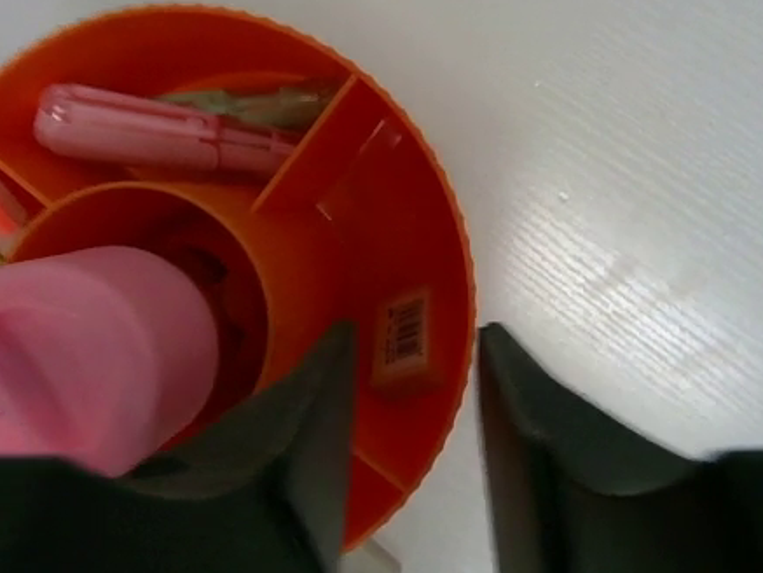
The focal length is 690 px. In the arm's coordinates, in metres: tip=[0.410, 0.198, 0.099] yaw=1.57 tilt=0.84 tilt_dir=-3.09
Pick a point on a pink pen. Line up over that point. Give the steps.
Pink pen: at (145, 128)
Where the gripper would land: (426, 310)
Gap right in the image ≈ -0.077 m
Gap up in the image ≈ 0.051 m
Image right, in the arm's axes = (cos(yaw), sin(yaw)) = (cos(1.57), sin(1.57)) = (0.001, 1.000)
Image up, in the arm's axes = (-sin(yaw), cos(yaw)) = (-1.000, 0.001)
Move = gap right * image right + gap up * image up = -0.077 * (0.001, 1.000) + 0.051 * (-1.000, 0.001) = (-0.051, -0.077) m
Goal = tip + move = (0.410, 0.198) + (-0.051, -0.077) = (0.359, 0.121) m
Length of the move = sqrt((-0.051)^2 + (-0.077)^2) = 0.092 m
Already lined up (within 0.02 m)? 0.092 >= 0.02, so no
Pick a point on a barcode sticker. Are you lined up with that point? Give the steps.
Barcode sticker: at (404, 338)
Where the gripper would land: (426, 310)
Gap right in the image ≈ -0.007 m
Gap up in the image ≈ -0.007 m
Image right, in the arm's axes = (cos(yaw), sin(yaw)) = (cos(1.57), sin(1.57)) = (0.001, 1.000)
Image up, in the arm's axes = (-sin(yaw), cos(yaw)) = (-1.000, 0.001)
Move = gap right * image right + gap up * image up = -0.007 * (0.001, 1.000) + (-0.007) * (-1.000, 0.001) = (0.007, -0.007) m
Goal = tip + move = (0.410, 0.198) + (0.007, -0.007) = (0.417, 0.191) m
Length of the move = sqrt(0.007^2 + (-0.007)^2) = 0.010 m
Lined up (within 0.02 m)? 0.010 < 0.02, so yes
